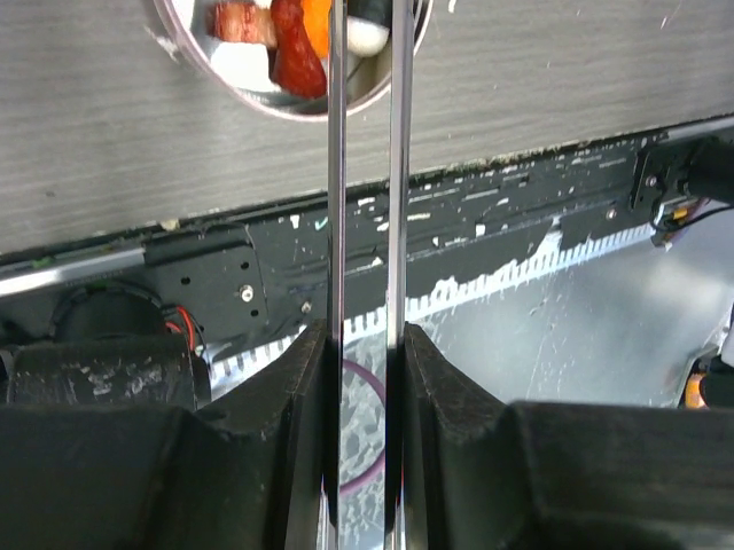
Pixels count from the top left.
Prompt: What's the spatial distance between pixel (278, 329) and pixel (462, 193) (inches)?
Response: Roughly 7.6 in.

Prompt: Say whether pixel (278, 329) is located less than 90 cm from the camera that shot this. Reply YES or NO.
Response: YES.

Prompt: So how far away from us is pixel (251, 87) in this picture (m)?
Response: Roughly 0.269 m.

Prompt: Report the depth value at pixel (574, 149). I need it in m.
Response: Roughly 0.429 m.

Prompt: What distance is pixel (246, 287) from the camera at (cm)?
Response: Roughly 32.8 cm.

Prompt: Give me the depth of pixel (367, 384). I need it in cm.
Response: Roughly 43.1 cm.

